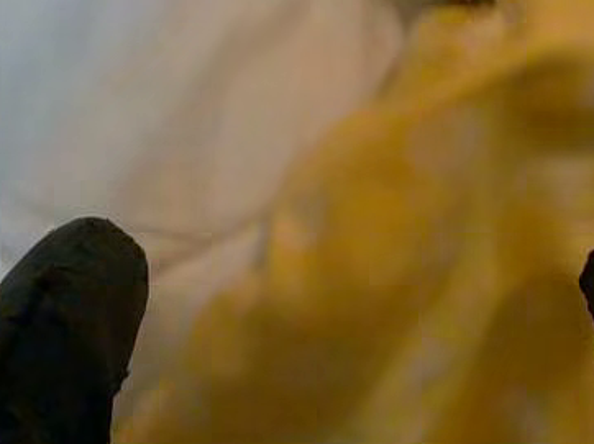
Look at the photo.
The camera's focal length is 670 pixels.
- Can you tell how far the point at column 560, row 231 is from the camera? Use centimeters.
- around 11 cm
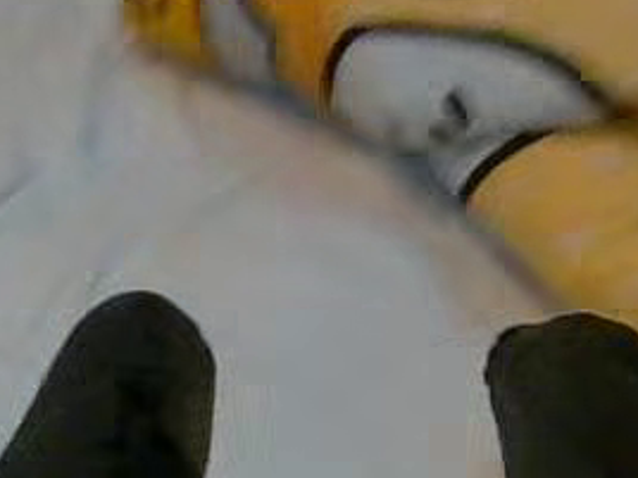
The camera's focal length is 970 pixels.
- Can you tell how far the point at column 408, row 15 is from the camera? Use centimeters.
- around 31 cm
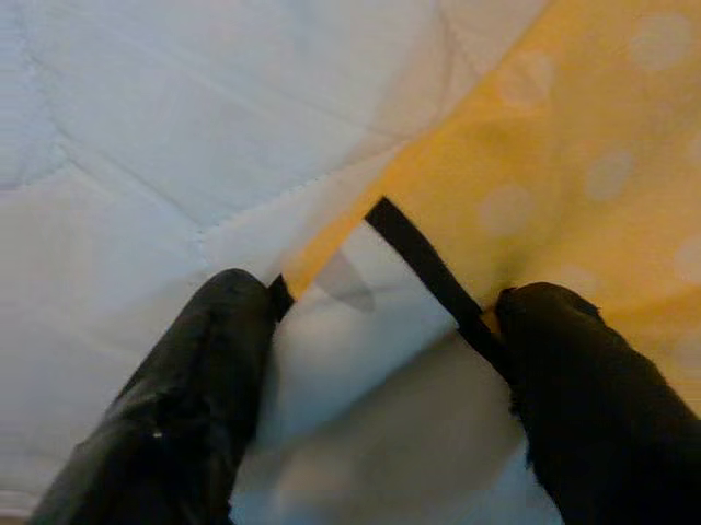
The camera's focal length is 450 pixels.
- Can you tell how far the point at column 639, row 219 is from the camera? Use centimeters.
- around 11 cm
